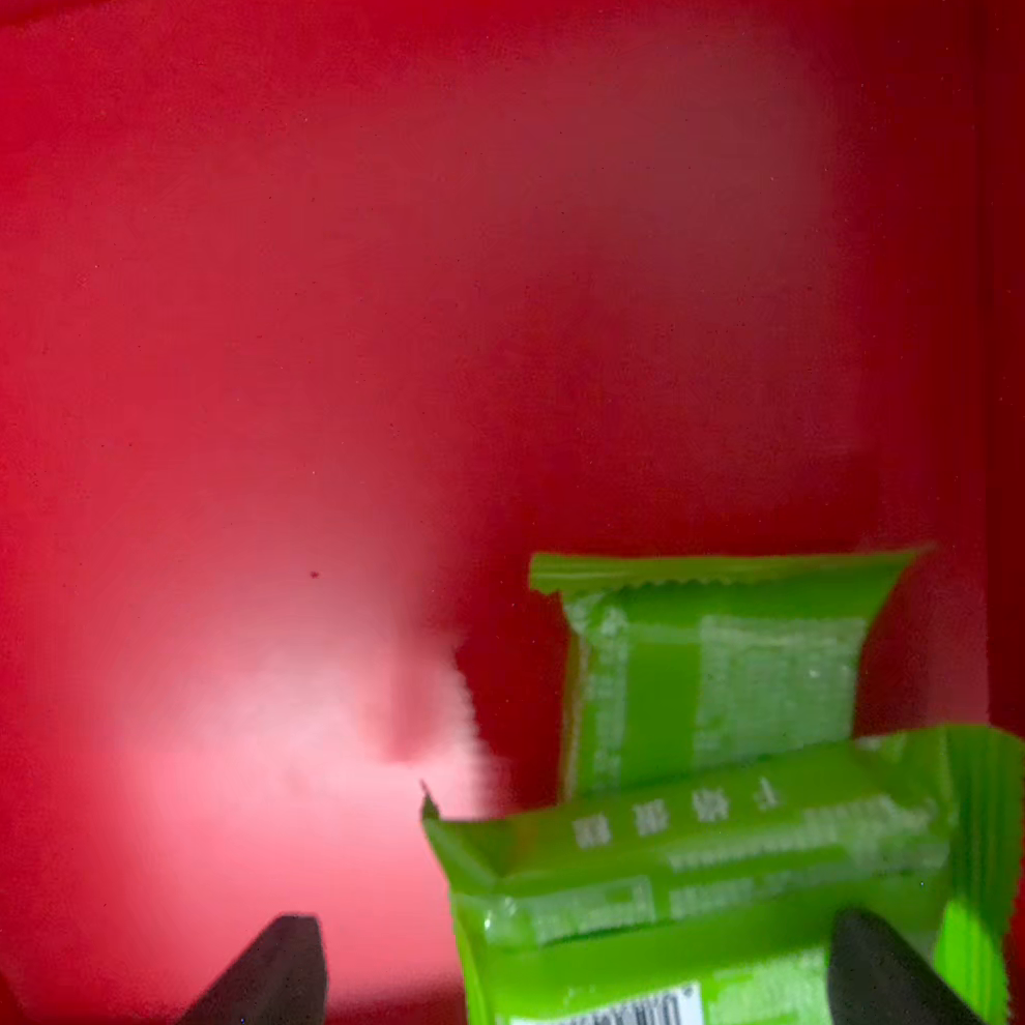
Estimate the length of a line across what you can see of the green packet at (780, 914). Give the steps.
Physical size ≈ 7.5 cm
Opposite edges: (461, 961), (1016, 881)
Size in the image = √((1016 − 461)² + (961 − 881)²) = 561 px
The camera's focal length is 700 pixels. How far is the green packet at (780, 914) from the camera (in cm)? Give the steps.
Distance from the camera = focal length × physical size ÷ size in the image = 700 × 7.5 ÷ 561 = 9.4 cm
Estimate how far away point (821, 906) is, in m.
0.092
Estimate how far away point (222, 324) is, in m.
0.099
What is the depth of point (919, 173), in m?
0.092
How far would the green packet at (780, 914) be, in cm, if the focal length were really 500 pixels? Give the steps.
Distance from the camera = focal length × physical size ÷ size in the image = 500 × 7.5 ÷ 561 = 6.7 cm
